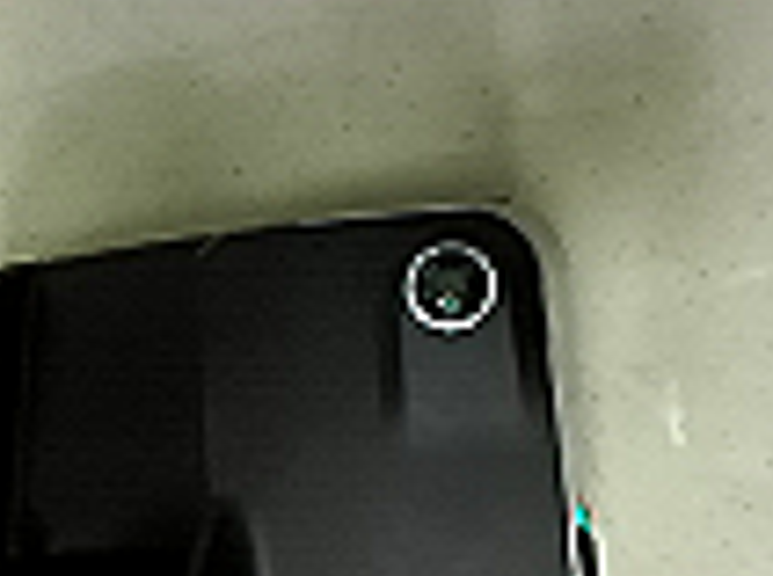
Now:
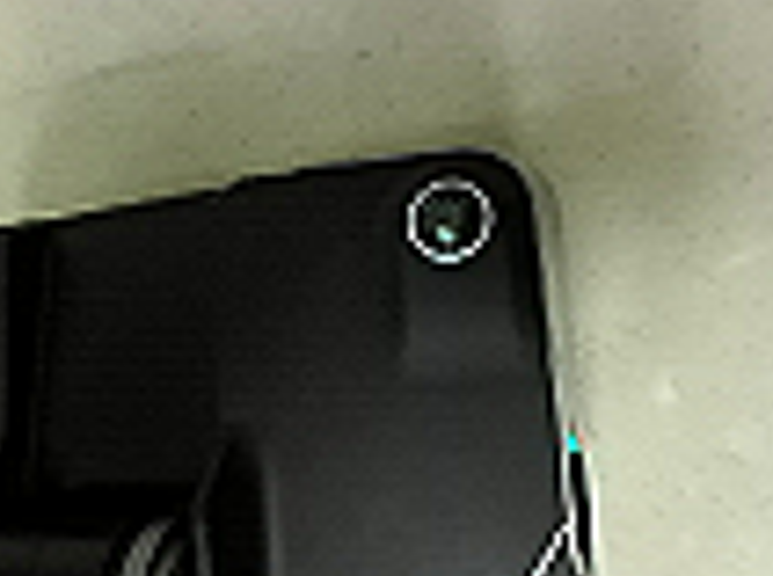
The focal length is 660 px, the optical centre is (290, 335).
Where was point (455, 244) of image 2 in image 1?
[456, 312]
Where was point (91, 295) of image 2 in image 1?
[75, 346]
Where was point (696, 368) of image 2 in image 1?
[706, 411]
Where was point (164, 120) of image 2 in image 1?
[152, 145]
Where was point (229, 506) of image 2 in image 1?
out of view
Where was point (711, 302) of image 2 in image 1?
[721, 343]
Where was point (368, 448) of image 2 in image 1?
[365, 526]
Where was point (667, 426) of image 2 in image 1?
[675, 470]
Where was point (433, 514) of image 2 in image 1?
out of view
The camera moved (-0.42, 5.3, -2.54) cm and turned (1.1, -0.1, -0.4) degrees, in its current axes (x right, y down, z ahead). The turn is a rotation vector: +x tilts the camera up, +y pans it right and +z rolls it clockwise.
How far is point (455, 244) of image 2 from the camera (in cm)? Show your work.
In image 1: (456, 312)
Lens distortion: small
With the camera's turn undone = (456, 312) rotated by (-1.1, 0.1, 0.4) degrees = (457, 326)
Disparity in y = 326 - 244 = 82 px
Pixels from centre = 326 - 335 = -9 px
Depth = (focal length * move down - pixels from centre * move ahead) / disparity = (660 * 5.3 - (-9) * (-2.54)) / 82 = (3498 - 22.86) / 82 = 3475.14 / 82 = 42.4 cm
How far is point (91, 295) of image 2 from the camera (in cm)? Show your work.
In image 1: (75, 346)
Lens distortion: small
With the camera's turn undone = (75, 346) rotated by (-1.1, 0.1, 0.4) degrees = (76, 357)
Disparity in y = 357 - 295 = 62 px
Pixels from centre = 357 - 335 = 22 px
Depth = (focal length * move down - pixels from centre * move ahead) / disparity = (660 * 5.3 - 22 * (-2.54)) / 62 = (3498 - (-55.88)) / 62 = 3553.88 / 62 = 57.3 cm
